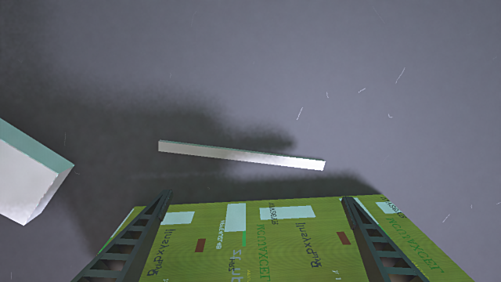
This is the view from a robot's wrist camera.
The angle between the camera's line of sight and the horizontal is 69°.
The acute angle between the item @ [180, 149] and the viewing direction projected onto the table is 79°.
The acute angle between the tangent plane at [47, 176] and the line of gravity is 90°.
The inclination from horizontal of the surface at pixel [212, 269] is 90°.
